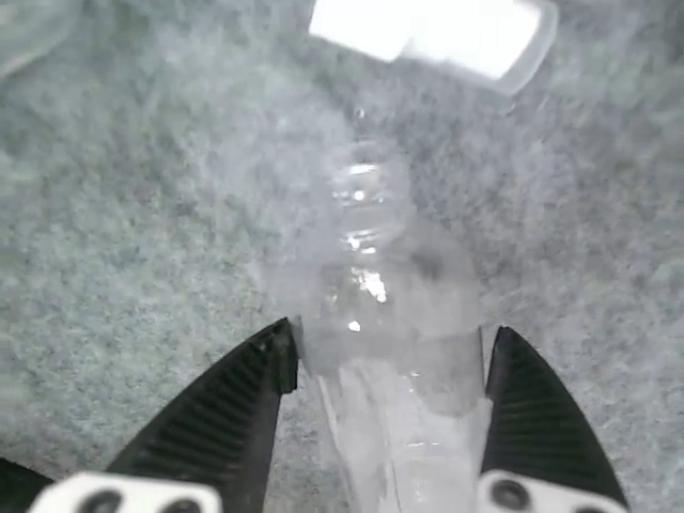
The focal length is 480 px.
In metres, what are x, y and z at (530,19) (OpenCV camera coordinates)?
(0.034, -0.045, 0.092)

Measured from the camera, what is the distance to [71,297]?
139mm

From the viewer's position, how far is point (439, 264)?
0.426 ft

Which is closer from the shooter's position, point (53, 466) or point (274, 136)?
point (274, 136)

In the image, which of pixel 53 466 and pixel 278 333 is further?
pixel 53 466

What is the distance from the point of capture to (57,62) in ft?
0.356

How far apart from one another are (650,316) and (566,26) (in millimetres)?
85

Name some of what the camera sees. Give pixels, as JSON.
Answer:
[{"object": "uncapped bottle", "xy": [374, 288]}]

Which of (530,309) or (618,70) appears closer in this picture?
(618,70)

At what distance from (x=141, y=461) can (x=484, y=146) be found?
9.7 centimetres

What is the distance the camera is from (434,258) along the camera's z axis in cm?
12.9

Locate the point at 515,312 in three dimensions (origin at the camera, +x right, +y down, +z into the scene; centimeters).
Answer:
(4.7, 1.6, 13.9)

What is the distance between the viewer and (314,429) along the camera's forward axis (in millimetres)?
164

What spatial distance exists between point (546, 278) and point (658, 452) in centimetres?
8.8

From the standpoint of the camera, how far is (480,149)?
0.117 m

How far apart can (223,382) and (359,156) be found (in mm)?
61

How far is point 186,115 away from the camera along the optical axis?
114 mm

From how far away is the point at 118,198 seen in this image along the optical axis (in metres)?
0.124
